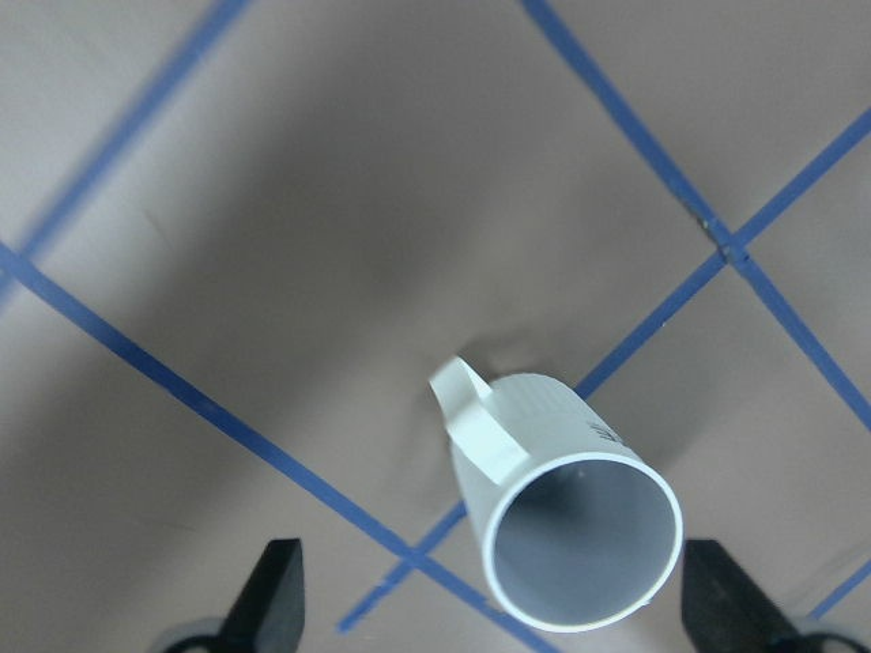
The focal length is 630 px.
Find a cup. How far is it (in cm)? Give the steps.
Pixel: (579, 524)
Edges: (533, 375), (606, 624)
Size in the image = √((606 - 533)² + (624 - 375)²) = 259 px
Real size ≈ 12.4 cm
Distance = focal length · real size / size in the image = 630 · 12.4 / 259 = 30.2 cm
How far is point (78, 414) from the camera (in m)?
0.320
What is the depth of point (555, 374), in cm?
34.9
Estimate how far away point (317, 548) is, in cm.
35.9
